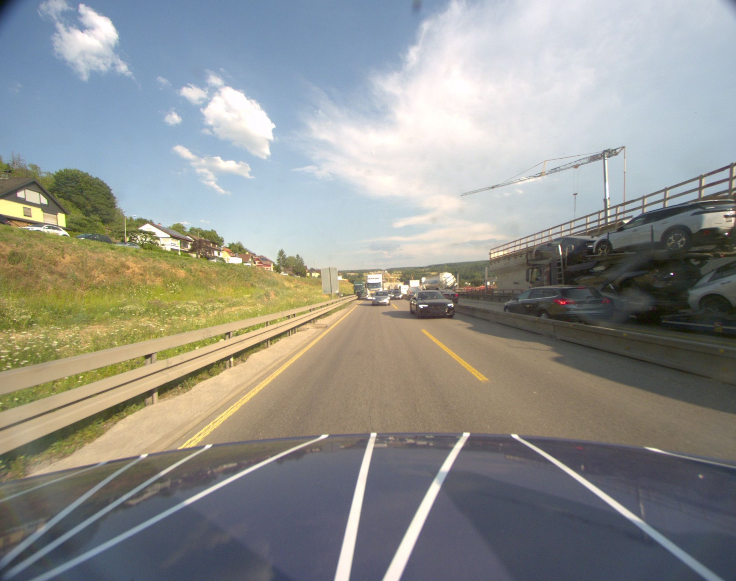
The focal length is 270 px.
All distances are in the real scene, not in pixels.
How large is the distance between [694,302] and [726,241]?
260 centimetres

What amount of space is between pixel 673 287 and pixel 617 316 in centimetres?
265

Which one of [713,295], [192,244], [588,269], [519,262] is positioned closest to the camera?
[713,295]

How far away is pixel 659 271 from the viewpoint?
344 inches

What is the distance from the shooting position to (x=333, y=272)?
848 inches

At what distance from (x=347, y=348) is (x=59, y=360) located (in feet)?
20.7

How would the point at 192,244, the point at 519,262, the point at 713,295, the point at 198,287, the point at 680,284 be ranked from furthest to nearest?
the point at 192,244 > the point at 198,287 > the point at 519,262 > the point at 680,284 > the point at 713,295

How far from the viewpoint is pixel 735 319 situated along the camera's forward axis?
6.53 m

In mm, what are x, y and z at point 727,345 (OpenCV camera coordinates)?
(8755, 1336, 6437)

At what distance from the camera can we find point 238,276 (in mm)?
48174

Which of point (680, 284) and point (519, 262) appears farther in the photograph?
point (519, 262)

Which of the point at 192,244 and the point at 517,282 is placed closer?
the point at 517,282

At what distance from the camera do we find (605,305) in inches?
308

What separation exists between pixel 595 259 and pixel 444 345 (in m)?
8.02

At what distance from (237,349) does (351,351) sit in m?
3.04

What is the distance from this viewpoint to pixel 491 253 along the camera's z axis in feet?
120

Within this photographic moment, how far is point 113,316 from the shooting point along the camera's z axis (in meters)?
14.9

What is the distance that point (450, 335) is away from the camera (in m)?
9.39

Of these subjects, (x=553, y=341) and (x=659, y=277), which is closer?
(x=553, y=341)

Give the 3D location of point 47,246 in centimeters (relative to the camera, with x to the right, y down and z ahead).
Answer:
(-2354, -319, 2086)

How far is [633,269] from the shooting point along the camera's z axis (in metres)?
8.93

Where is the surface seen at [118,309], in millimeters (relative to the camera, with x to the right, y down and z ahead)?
(-14211, 1082, 15976)

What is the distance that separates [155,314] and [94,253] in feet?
52.8
